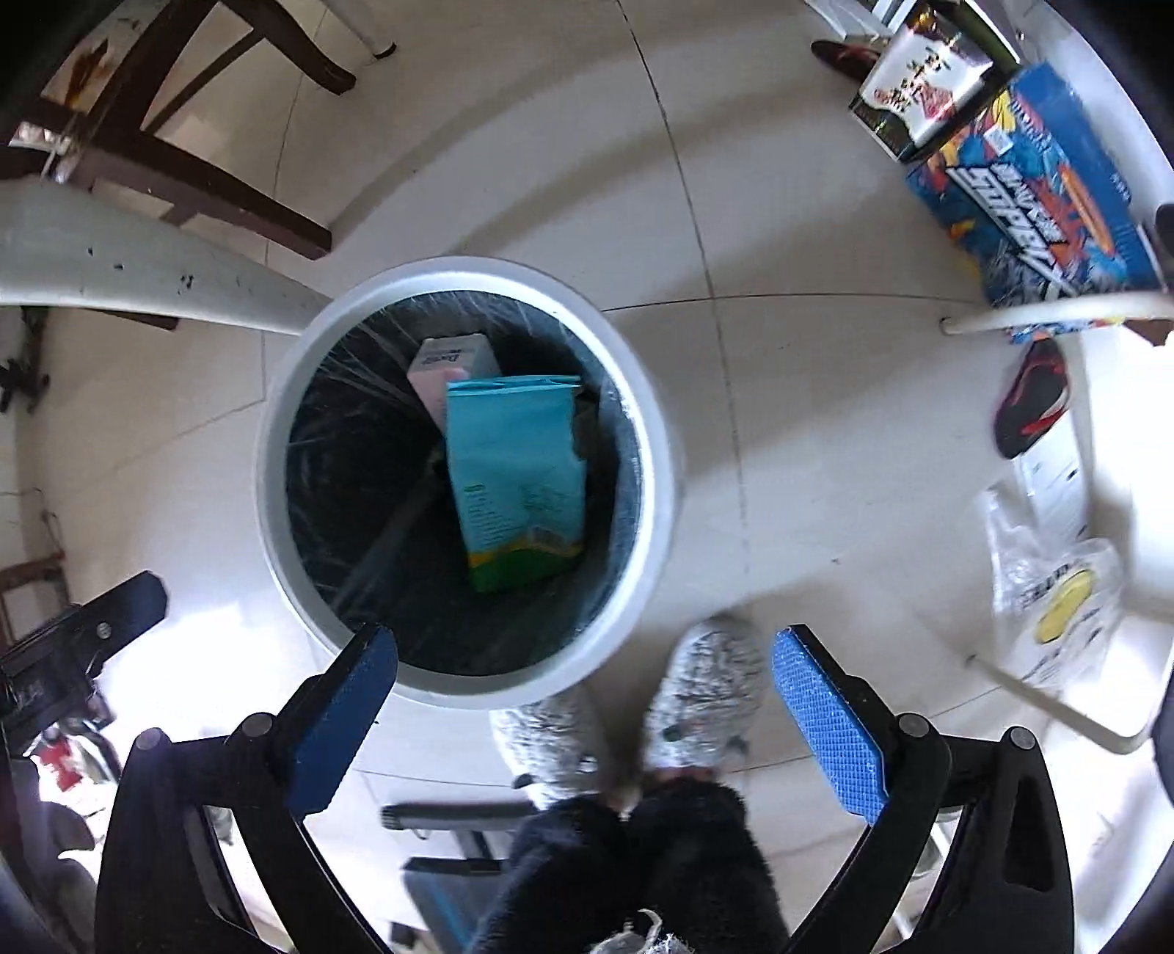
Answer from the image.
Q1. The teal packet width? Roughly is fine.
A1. 9 cm.

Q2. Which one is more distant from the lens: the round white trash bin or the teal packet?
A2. The teal packet.

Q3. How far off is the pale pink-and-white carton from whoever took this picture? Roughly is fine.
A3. 25 cm.

